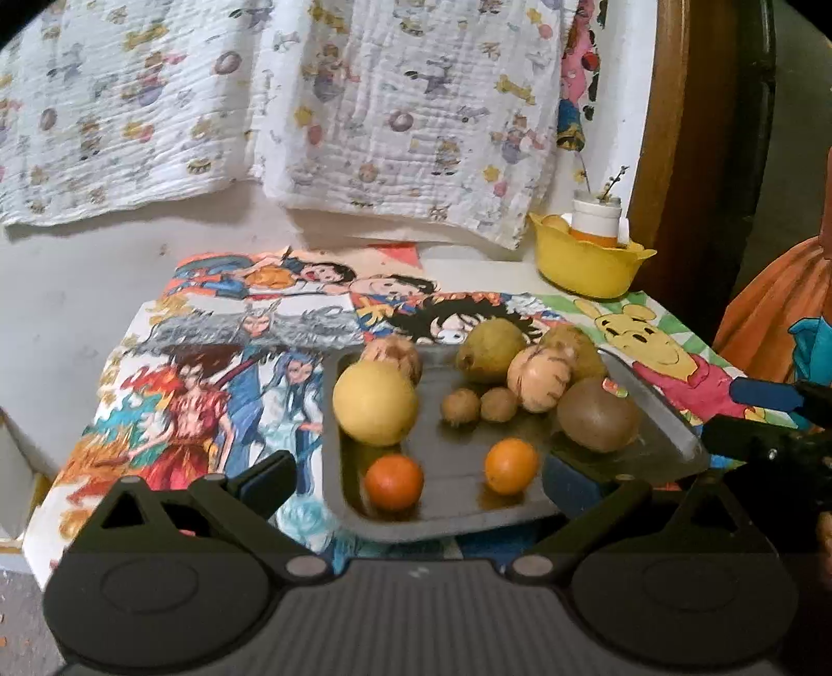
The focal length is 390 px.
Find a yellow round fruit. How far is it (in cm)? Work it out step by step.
Pixel: (376, 403)
Edge pixels: (332, 398), (417, 410)
Apparent span = sqrt((417 - 332)^2 + (410 - 398)^2) = 86 px
True span: about 5.6 cm
Depth = focal length * true span / apparent span = 390 * 5.6 / 86 = 25.4 cm
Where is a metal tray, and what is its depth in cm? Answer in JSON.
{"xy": [671, 416], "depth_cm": 29.6}
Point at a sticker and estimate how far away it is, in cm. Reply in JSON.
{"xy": [615, 387], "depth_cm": 26.1}
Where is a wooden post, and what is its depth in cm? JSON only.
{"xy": [671, 130], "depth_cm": 47.8}
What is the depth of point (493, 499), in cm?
23.0
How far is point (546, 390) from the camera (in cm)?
28.1
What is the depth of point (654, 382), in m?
0.372
